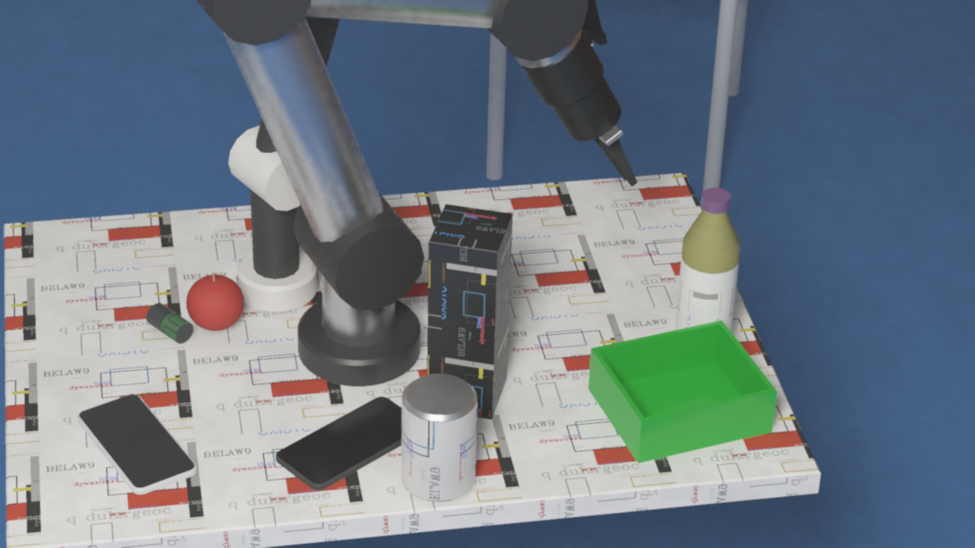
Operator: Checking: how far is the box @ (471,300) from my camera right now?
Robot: 2.33 meters
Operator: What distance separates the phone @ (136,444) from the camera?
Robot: 2.35 meters
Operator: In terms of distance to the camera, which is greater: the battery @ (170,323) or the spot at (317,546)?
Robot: the spot at (317,546)
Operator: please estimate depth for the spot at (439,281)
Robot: 2.32 meters
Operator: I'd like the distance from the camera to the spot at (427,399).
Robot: 2.26 meters
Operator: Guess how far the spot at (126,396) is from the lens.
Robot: 2.41 meters
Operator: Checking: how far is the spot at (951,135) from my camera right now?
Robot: 4.21 meters
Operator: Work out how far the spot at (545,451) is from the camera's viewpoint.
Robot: 2.37 meters
